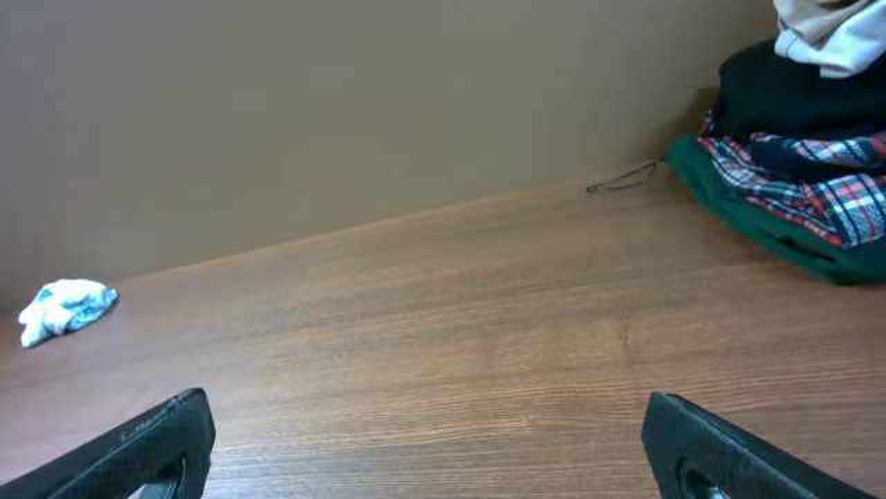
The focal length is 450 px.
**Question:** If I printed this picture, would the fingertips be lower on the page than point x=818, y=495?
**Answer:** No

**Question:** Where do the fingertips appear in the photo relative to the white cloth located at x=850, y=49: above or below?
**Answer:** Below

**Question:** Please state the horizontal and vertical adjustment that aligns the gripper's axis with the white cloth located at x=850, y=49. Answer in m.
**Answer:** Right 0.274 meters / up 0.068 meters

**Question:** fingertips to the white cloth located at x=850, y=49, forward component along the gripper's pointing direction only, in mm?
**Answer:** 257 millimeters

